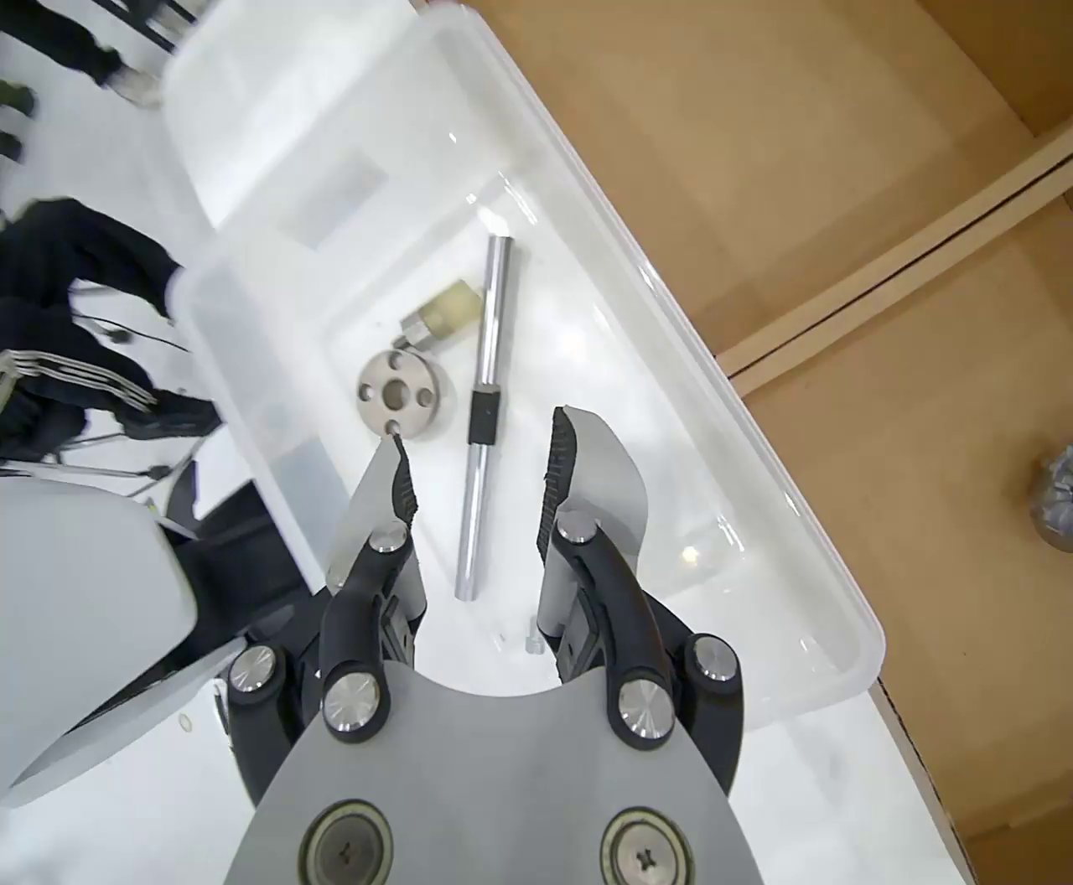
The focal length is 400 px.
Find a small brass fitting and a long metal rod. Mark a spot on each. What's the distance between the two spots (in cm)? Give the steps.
Small brass fitting: pixel (441, 307), depth: about 23.9 cm
Long metal rod: pixel (480, 395), depth: about 24.0 cm
Difference in the image plane: about 5.8 cm
Depth difference = 24.0 - 23.9 = 0.1 cm
Distance = sqrt(difference in the image plane^2 + depth difference^2) = sqrt(5.8^2 + 0.1^2) = 5.8 cm
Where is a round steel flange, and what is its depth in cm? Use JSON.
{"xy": [401, 395], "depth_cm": 25.4}
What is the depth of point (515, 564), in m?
0.260
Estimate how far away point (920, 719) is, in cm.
19.1
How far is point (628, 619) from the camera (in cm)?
7.1
